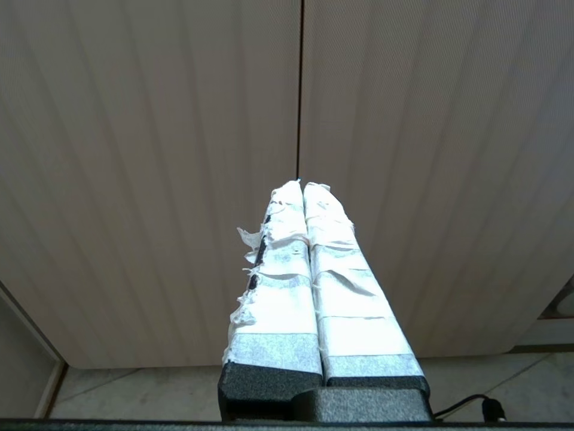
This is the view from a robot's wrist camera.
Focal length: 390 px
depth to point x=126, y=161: 38.6 cm.
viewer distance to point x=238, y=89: 34.4 cm.
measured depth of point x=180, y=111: 35.4 cm.
